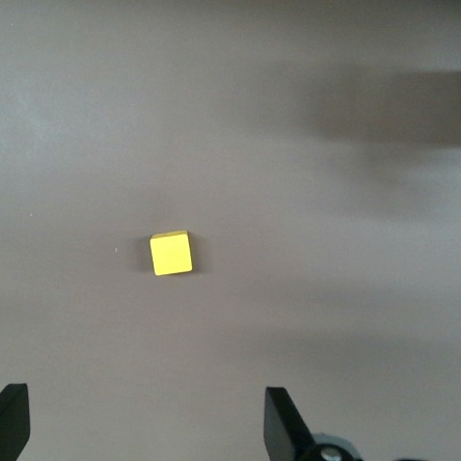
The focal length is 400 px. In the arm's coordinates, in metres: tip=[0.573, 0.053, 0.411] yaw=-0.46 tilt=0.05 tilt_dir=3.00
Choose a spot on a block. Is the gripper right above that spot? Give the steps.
Block: pixel (170, 254)
Spot straight below the gripper: (178, 260)
Gap right in the picture ≈ -0.009 m
Gap up in the picture ≈ 0.008 m
Picture right, in the arm's axes = (cos(yaw), sin(yaw)) = (cos(-0.46), sin(-0.46)) = (0.896, -0.444)
Picture up, in the arm's axes = (-sin(yaw), cos(yaw)) = (0.444, 0.896)
Move = gap right · picture right + gap up · picture up = -0.009 · (0.896, -0.444) + 0.008 · (0.444, 0.896) = (-0.005, 0.011) m
New position = tip + move = (0.573, 0.053) + (-0.005, 0.011) = (0.568, 0.064) m
Length of the move = √((-0.005)² + 0.011²) = 0.012 m
Lined up (within 0.02 m)? 0.012 < 0.02, so yes
